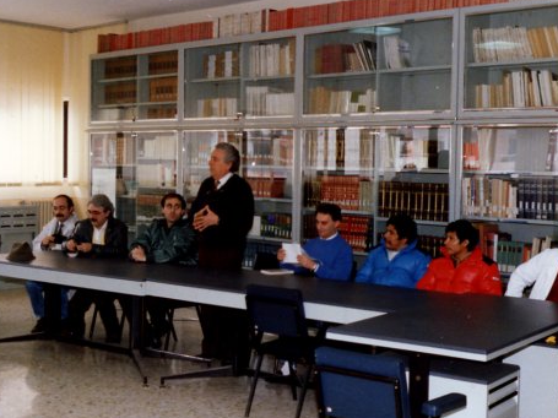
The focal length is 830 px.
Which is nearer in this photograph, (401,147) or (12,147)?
(401,147)

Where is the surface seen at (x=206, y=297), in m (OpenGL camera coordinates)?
(-0.43, -0.53, -4.94)

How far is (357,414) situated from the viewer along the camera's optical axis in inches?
121

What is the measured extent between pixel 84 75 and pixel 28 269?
4.62 m

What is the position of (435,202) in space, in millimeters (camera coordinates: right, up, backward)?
(1252, 50, -6718)

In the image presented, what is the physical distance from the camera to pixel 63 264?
5908mm

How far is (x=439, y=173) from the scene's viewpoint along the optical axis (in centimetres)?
673

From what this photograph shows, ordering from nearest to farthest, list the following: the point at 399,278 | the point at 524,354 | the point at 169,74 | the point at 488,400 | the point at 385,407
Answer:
the point at 385,407 < the point at 488,400 < the point at 524,354 < the point at 399,278 < the point at 169,74

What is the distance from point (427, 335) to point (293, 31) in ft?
14.9

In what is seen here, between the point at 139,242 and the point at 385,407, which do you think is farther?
the point at 139,242

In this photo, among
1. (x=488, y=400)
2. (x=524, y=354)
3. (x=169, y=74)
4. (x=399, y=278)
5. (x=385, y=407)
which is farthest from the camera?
(x=169, y=74)

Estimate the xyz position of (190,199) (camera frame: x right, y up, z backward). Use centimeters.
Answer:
(-91, 10, -850)

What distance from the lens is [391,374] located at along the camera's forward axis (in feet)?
9.63

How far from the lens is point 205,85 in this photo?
27.7 ft

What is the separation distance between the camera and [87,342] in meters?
5.88

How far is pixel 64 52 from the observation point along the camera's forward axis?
33.1 ft

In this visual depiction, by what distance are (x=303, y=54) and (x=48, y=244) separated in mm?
2810

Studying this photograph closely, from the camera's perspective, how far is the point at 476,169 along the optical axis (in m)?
6.57

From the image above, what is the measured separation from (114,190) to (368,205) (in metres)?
3.32

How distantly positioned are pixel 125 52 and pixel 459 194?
420 centimetres

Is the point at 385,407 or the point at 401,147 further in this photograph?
the point at 401,147

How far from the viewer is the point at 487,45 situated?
6507 mm

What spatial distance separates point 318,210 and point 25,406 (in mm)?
2379
